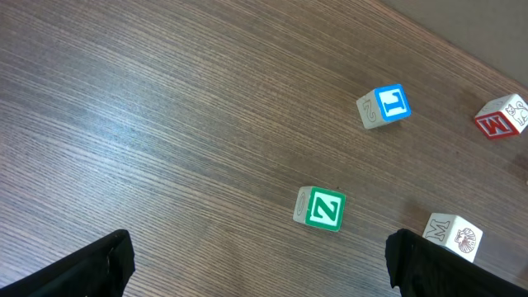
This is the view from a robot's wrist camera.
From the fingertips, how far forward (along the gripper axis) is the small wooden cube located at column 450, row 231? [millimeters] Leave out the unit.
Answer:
105
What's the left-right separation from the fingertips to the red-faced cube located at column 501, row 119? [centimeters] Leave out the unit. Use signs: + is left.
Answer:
-23.7
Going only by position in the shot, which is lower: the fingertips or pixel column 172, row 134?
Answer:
the fingertips
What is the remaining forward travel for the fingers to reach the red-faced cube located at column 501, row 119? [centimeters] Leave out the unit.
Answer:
18.1
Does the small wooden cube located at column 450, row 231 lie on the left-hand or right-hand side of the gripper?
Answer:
right
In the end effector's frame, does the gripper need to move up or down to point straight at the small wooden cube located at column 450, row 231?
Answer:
down
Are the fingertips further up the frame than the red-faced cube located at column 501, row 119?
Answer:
no
